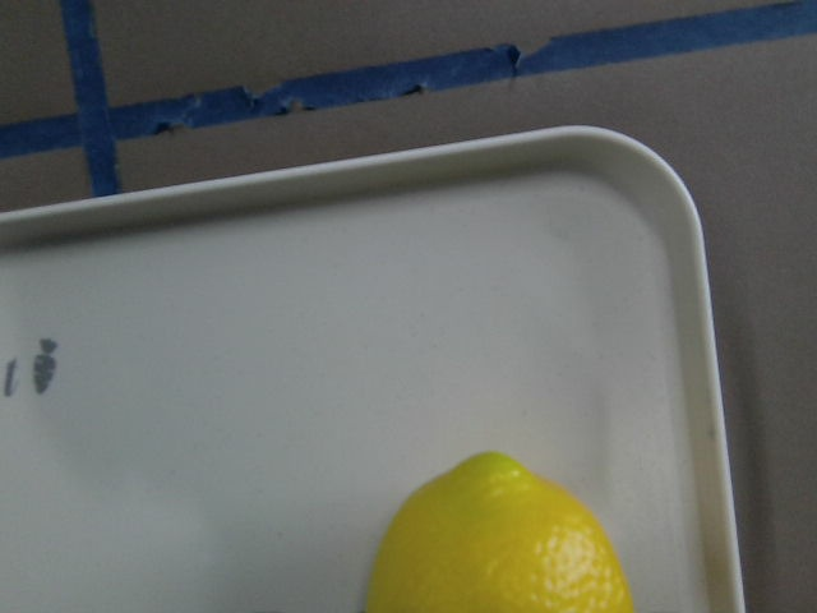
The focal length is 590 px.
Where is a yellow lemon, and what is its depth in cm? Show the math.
Pixel: (489, 539)
Edges: (387, 532), (603, 532)
Size in the image = 603 - 387 = 216 px
True size ≈ 5.2 cm
Depth = focal length * true size / size in the image = 590 * 5.2 / 216 = 14.2 cm
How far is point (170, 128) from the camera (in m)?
0.18
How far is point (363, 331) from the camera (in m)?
0.18
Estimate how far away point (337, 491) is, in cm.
17.9
